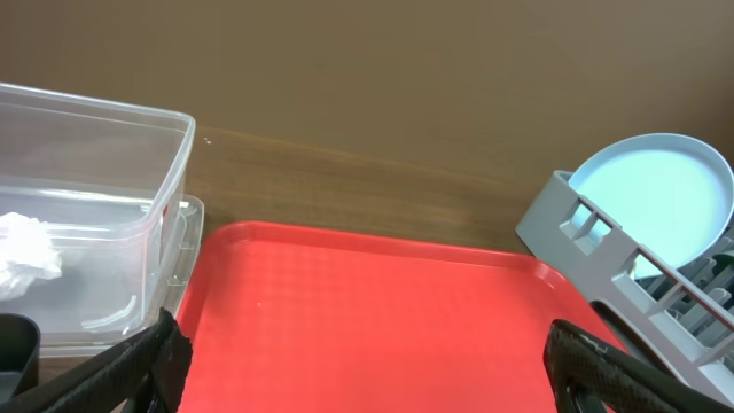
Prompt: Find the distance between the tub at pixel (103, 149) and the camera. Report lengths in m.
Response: 0.323 meters

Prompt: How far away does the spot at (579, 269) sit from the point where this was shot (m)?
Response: 0.432 meters

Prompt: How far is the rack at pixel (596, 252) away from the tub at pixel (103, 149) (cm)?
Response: 50.9 centimeters

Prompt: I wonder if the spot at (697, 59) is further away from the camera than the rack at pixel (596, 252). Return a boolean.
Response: true

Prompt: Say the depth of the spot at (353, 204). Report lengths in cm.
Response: 48.3 centimeters

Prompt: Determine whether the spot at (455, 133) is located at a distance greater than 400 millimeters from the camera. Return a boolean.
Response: true

